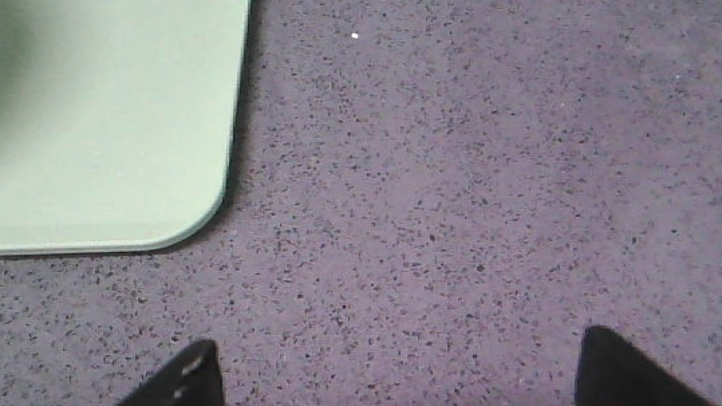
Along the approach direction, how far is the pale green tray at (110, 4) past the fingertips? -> That'd be 319 mm.
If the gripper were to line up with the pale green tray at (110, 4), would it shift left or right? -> Should be left.
